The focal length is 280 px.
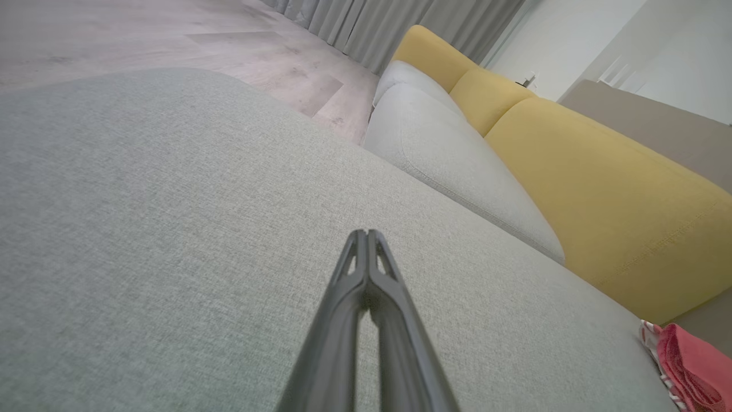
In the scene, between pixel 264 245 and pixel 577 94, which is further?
pixel 577 94

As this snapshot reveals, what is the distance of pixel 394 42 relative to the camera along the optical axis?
3.18 metres

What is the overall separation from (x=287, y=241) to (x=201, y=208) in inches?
2.34

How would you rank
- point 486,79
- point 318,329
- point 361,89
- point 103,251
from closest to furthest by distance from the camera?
1. point 318,329
2. point 103,251
3. point 486,79
4. point 361,89

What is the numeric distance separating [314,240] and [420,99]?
1135 mm

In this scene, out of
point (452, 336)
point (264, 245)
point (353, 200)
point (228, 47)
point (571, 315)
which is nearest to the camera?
point (264, 245)

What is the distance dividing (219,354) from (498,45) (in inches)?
149.22

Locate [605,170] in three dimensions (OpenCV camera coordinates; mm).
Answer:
(707, -139, 797)

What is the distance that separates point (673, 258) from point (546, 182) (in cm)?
43.9

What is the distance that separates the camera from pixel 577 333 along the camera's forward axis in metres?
0.31

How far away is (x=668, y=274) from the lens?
0.62 m

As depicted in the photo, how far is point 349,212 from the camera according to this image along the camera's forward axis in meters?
0.26

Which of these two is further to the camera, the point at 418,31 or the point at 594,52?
the point at 418,31

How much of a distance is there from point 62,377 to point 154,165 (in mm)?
136

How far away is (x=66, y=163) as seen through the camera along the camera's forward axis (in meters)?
0.16

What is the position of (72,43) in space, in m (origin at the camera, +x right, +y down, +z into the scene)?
(-0.939, -0.560, 0.827)

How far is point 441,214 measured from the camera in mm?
362

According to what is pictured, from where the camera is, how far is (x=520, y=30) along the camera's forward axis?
2.65m

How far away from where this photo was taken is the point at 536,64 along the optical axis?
2.06m

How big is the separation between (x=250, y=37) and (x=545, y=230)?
6.798ft

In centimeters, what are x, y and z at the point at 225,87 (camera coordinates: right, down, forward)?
(-17.5, -16.3, 34.4)

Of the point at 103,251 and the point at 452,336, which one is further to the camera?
the point at 452,336

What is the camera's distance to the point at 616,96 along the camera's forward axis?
127.5 cm
